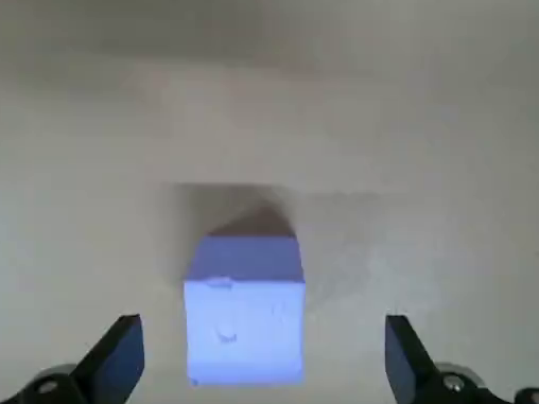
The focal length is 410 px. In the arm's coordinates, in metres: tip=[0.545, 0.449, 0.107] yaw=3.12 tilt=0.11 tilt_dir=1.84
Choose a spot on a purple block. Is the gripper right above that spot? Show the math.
Purple block: pixel (244, 283)
Going straight down, the gripper lands at: (271, 226)
Gap right in the picture ≈ -0.013 m
Gap up in the picture ≈ -0.006 m
Picture right, in the arm's axes = (cos(yaw), sin(yaw)) = (cos(3.12), sin(3.12)) = (-1.000, 0.022)
Picture up, in the arm's axes = (-sin(yaw), cos(yaw)) = (-0.022, -1.000)
Move = gap right × picture right + gap up × picture up = -0.013 × (-1.000, 0.022) + (-0.006) × (-0.022, -1.000) = (0.013, 0.006) m
Target = tip + move = (0.545, 0.449) + (0.013, 0.006) = (0.558, 0.455) m
Distance to move = √(0.013² + 0.006²) = 0.014 m
Lined up (within 0.02 m)? 0.014 < 0.02, so yes
